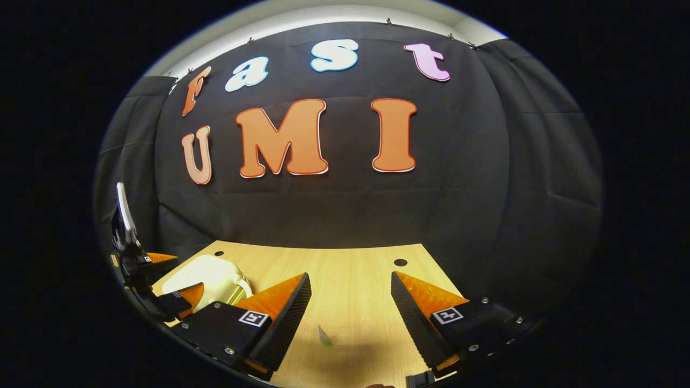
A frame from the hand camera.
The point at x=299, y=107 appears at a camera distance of 480 millimetres.
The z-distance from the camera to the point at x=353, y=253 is 726 millimetres.
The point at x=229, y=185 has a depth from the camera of 633 millimetres.
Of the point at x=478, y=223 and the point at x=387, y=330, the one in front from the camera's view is the point at x=387, y=330.
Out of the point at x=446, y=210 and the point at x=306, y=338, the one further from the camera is the point at x=446, y=210.
